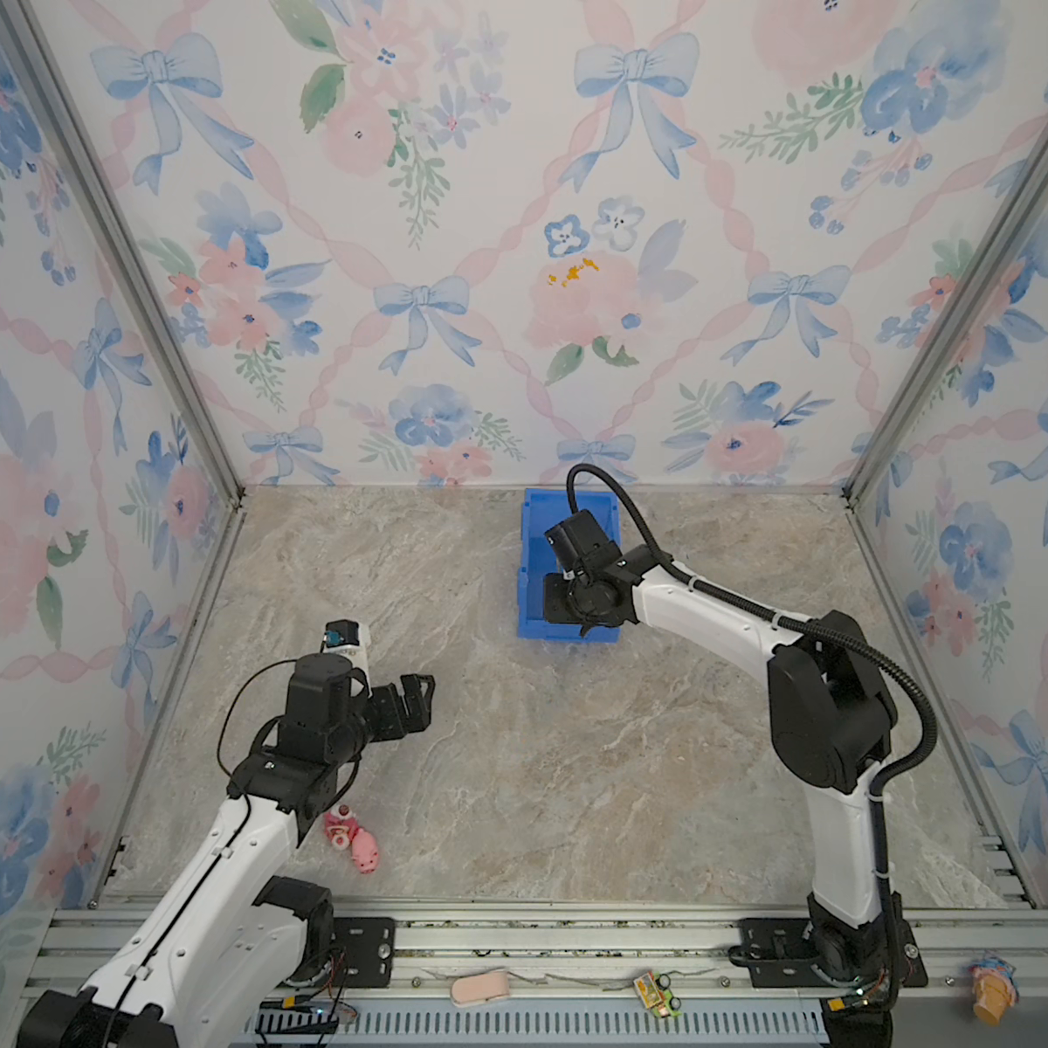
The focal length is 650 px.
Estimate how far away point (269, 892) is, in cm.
66.7
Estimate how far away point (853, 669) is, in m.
0.55
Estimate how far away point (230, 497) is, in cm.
124.7
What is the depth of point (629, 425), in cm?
115.2
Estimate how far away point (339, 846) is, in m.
0.81
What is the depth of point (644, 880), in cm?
81.0
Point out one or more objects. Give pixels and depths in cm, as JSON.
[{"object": "green yellow small toy", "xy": [654, 990], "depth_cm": 71.1}, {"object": "aluminium base rail frame", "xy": [474, 975], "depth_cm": 73.6}, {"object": "pink toy shoe", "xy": [340, 826], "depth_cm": 80.6}, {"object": "white blue bottle", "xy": [344, 637], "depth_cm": 74.3}, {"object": "pink eraser block", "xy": [474, 988], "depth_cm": 71.4}, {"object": "orange blue toy figure", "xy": [996, 983], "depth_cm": 71.1}]
